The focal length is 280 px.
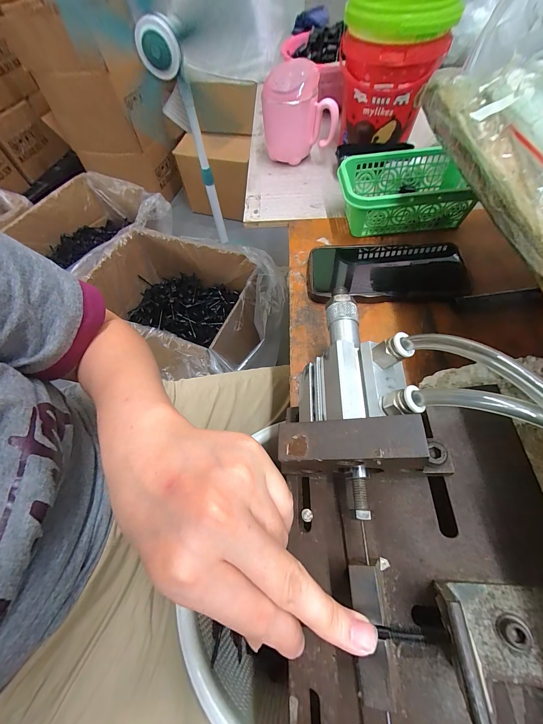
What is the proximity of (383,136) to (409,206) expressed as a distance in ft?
0.606

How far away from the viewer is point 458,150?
0.212 metres

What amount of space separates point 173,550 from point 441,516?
5.93 inches

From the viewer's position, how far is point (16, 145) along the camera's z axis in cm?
163.9

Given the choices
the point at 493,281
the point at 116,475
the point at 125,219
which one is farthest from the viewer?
the point at 125,219

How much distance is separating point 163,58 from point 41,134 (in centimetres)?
167.0

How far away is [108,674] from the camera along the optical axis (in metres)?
0.264

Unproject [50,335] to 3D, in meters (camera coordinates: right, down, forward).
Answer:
(-0.171, -0.020, 0.214)

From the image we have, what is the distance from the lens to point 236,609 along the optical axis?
0.108 metres

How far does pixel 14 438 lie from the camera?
7.32 inches

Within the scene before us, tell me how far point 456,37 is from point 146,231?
820 mm

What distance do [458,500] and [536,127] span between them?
230 mm

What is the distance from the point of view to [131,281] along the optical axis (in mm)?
881

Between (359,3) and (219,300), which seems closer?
(359,3)

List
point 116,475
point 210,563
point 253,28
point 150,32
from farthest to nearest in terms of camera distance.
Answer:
1. point 253,28
2. point 150,32
3. point 116,475
4. point 210,563

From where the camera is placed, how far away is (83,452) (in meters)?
0.285

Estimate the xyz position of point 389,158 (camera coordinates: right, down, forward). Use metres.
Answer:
(0.144, -0.248, 0.338)

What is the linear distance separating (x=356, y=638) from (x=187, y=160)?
5.395ft

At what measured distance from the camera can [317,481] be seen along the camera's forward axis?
0.196 metres

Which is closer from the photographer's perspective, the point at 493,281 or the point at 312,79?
the point at 493,281

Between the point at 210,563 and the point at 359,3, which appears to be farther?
the point at 359,3

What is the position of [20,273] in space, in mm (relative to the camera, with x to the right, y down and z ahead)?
(-173, -61, 190)

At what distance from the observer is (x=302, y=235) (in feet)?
1.202
